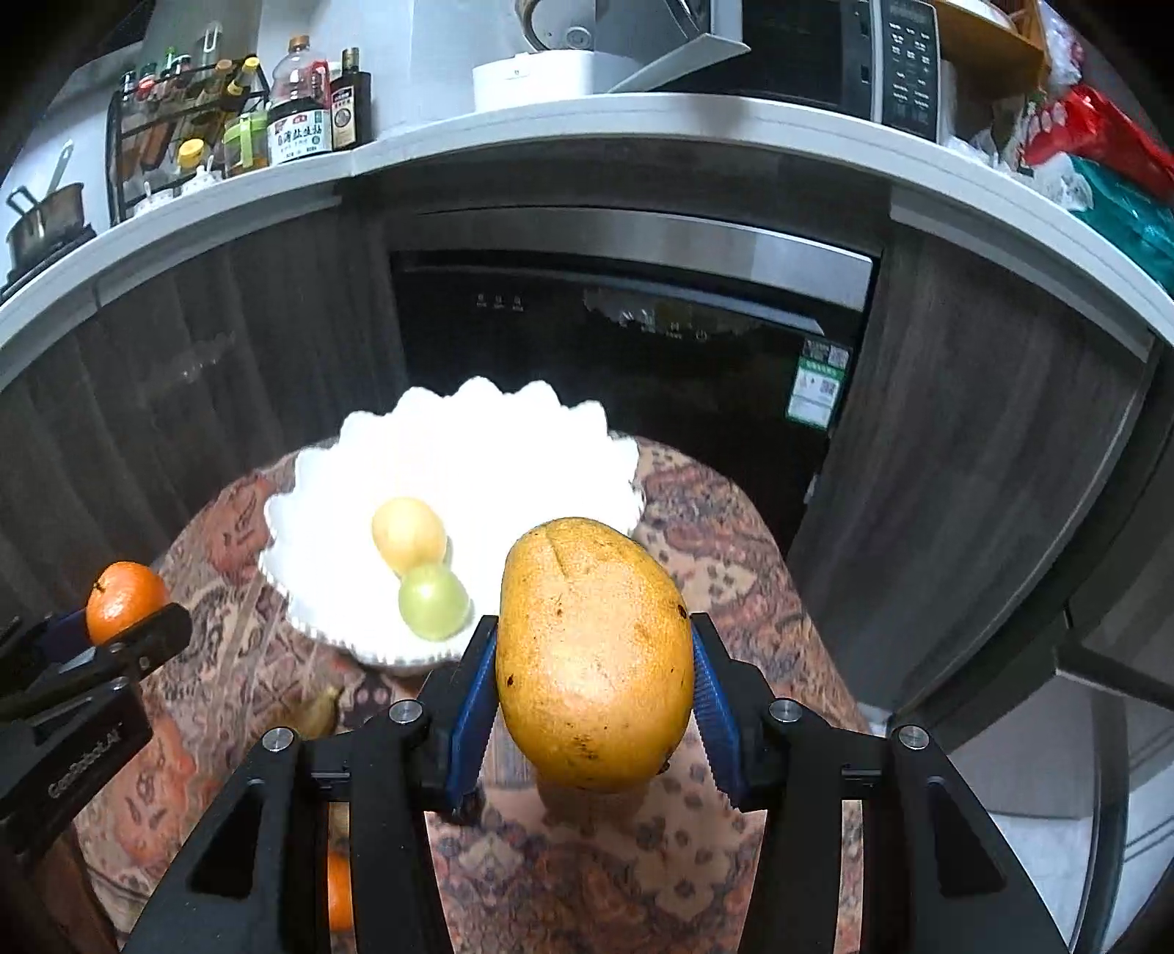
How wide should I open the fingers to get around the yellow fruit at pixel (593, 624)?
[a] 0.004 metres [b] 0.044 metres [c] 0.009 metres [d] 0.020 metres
b
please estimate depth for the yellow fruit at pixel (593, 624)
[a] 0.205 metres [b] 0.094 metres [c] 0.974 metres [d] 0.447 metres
b
